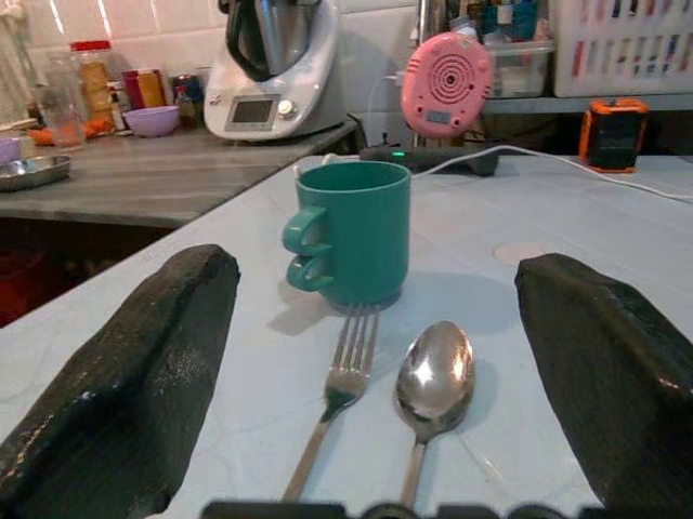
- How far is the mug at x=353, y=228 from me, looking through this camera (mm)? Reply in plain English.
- I'd estimate 271 millimeters.
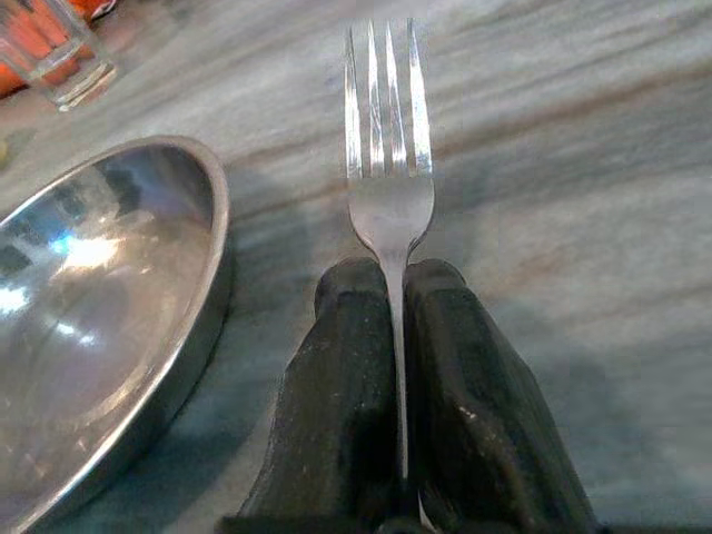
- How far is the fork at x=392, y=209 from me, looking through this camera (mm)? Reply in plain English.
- I'd estimate 121 millimeters.
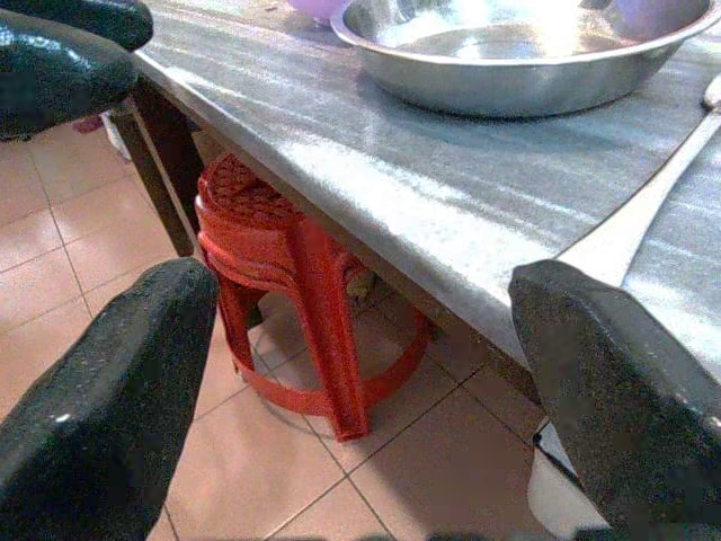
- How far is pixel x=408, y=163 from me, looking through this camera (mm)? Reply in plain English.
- I'd estimate 168 millimeters.
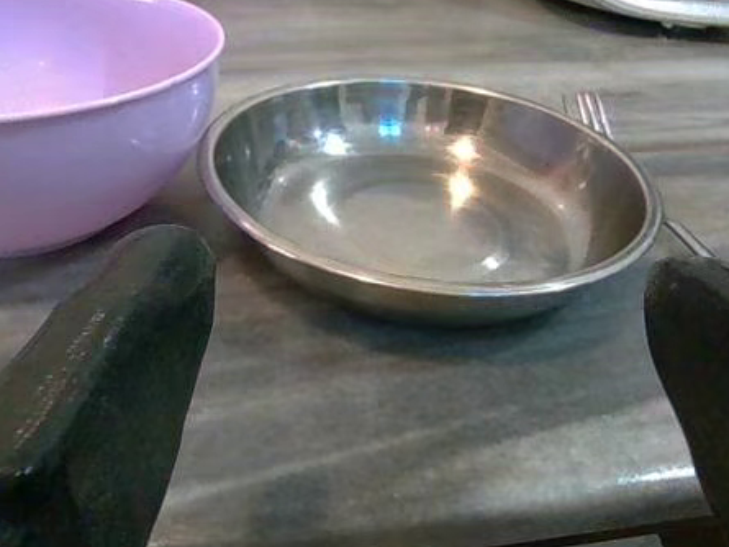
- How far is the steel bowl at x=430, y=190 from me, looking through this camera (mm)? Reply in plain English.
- I'd estimate 265 millimeters.
